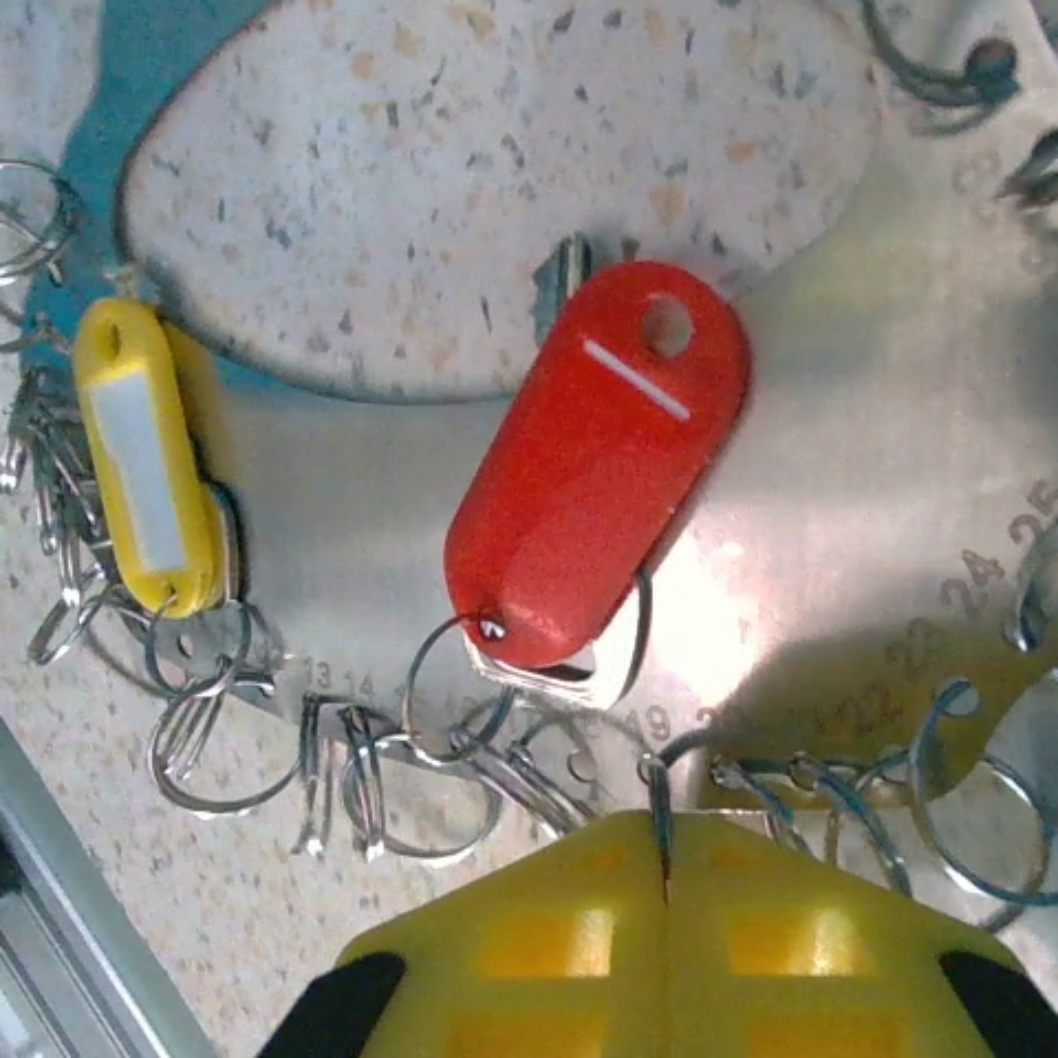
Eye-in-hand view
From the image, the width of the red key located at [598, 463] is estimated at 22 mm.
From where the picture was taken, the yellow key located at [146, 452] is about 129 mm away.
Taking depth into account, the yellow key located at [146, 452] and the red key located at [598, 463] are 79 mm apart.
